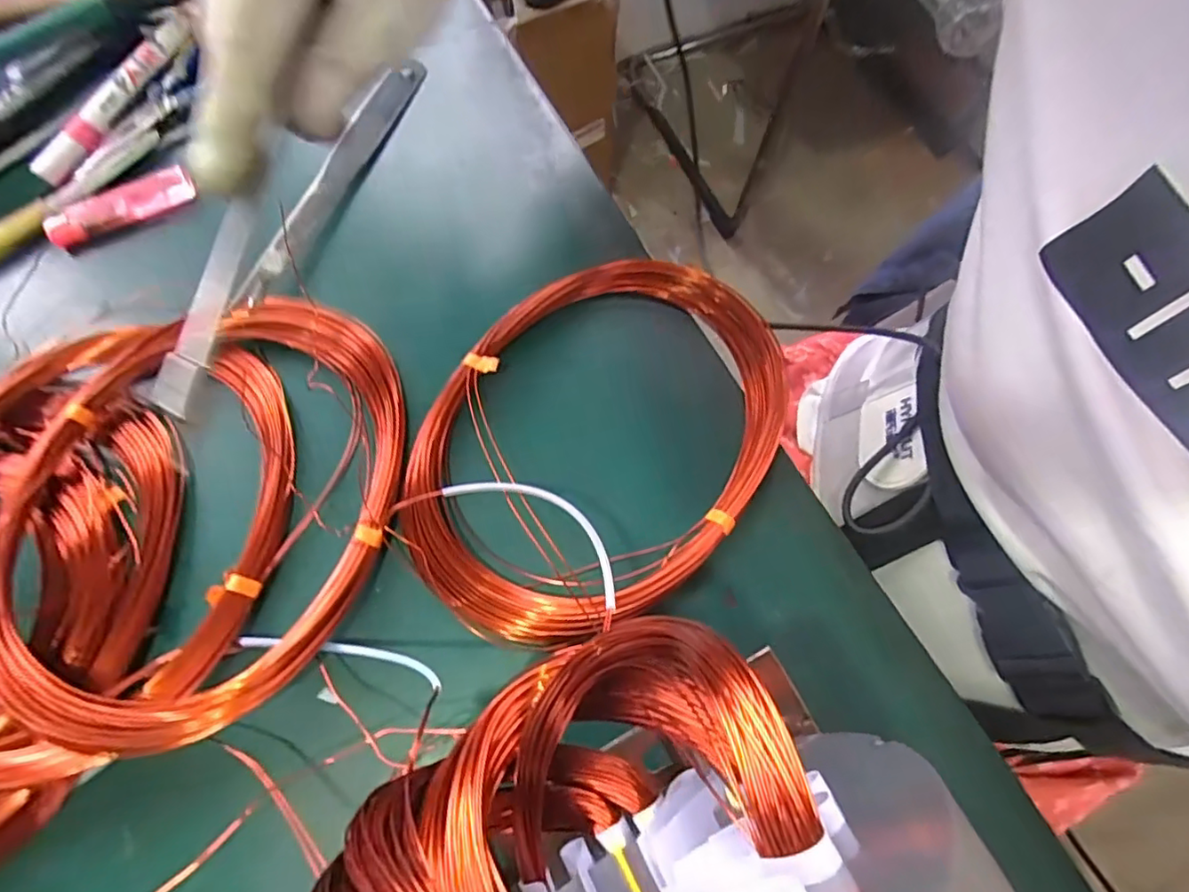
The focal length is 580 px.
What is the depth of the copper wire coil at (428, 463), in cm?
28.6
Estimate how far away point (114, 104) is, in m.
0.340
